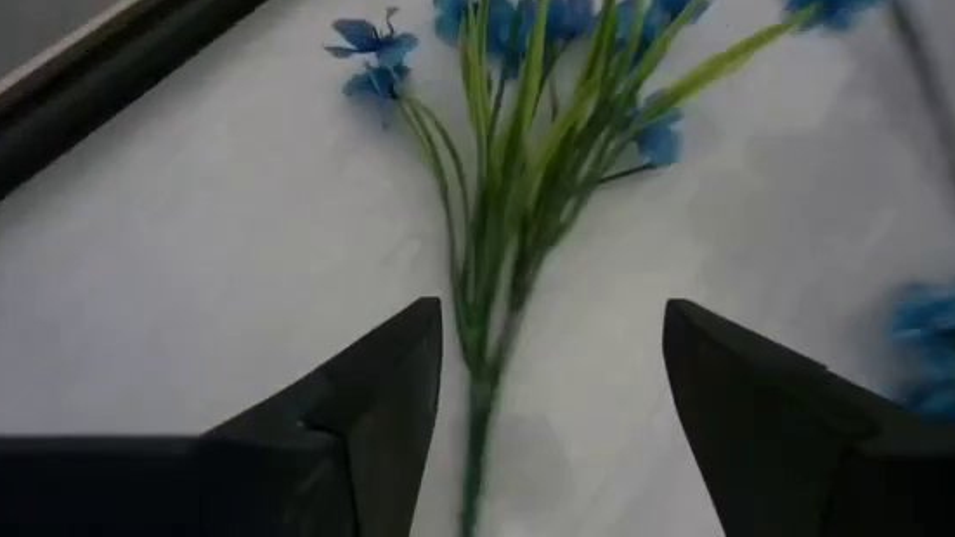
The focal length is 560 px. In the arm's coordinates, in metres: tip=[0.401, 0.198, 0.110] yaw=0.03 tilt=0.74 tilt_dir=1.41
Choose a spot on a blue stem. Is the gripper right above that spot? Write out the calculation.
Blue stem: at (489, 381)
Going straight down, the gripper lands at: (491, 384)
Error right in the image ~ -0.001 m
Error up in the image ~ 0.001 m
Image right, in the arm's axes = (cos(yaw), sin(yaw)) = (cos(0.03), sin(0.03)) = (1.000, 0.030)
Image up, in the arm's axes = (-sin(yaw), cos(yaw)) = (-0.030, 1.000)
Move = error right * image right + error up * image up = -0.001 * (1.000, 0.030) + 0.001 * (-0.030, 1.000) = (-0.001, 0.001) m
New position = tip + move = (0.401, 0.198) + (-0.001, 0.001) = (0.400, 0.199) m
Distance to move = sqrt((-0.001)**2 + 0.001**2) = 0.001 m
Lined up (within 0.02 m)? 0.001 < 0.02, so yes
